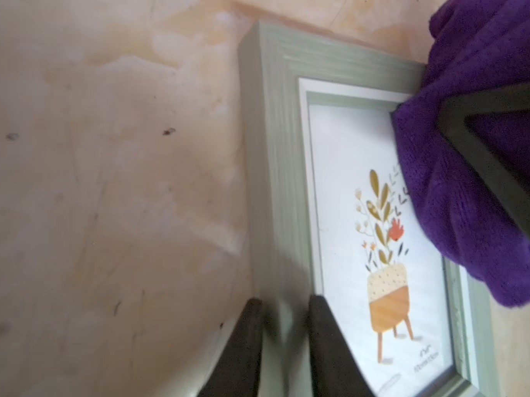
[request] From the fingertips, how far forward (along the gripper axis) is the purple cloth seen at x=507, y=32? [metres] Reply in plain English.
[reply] About 0.06 meters, forward only.
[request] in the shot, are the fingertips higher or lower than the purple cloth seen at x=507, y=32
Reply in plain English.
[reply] In the shot, the fingertips appear lower than the purple cloth seen at x=507, y=32.
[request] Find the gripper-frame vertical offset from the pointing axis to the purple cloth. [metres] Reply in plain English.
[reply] Approximately 0.09 meters up.
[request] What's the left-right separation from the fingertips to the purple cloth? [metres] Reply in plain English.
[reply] I'd say 0.09 meters to the right.
